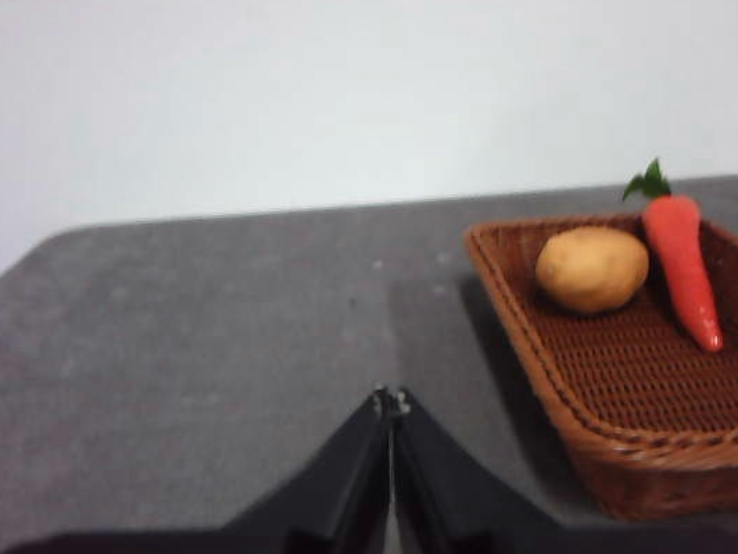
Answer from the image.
**Question:** I want to know how far the point at 726,332 is from the wicker basket at pixel 687,449. Measure in millimetres.
**Answer:** about 209 millimeters

**Question:** Tell me the distance from the viewpoint to the wicker basket at pixel 687,449. Measure in millimetres.
**Answer:** about 245 millimeters

**Question:** How far does the camera sit from the point at 690,47 (millimetres)?
**Answer:** about 747 millimeters

